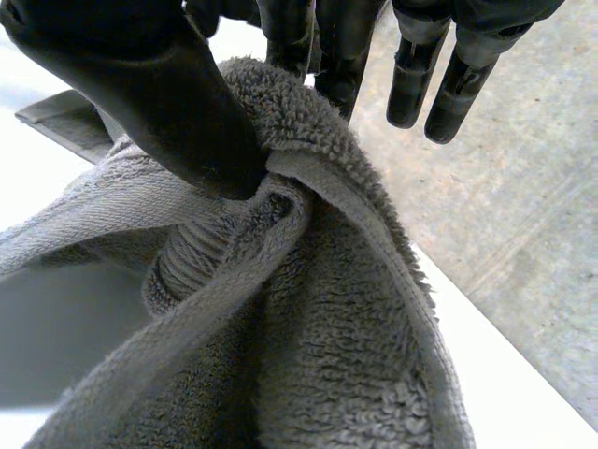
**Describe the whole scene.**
A black robotic hand with several fingers is pinching a bunched-up grey towel with a fluffy texture and flat woven edges. The towel is over a bright white surface. A mottled, concrete-like floor is visible to the right.

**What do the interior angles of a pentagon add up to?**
The interior angles of a pentagon add up to 540 degrees.

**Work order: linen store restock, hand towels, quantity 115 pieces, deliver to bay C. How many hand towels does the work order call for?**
115 pieces

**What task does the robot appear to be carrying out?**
It seems to be gripping and handling a piece of cloth.

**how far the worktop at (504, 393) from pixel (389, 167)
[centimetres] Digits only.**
47.6

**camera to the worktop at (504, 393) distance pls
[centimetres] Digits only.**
45.2

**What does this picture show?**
It shows a close-up of a black robotic hand holding a grey towel above a white surface.

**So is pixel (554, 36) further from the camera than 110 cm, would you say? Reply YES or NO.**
NO

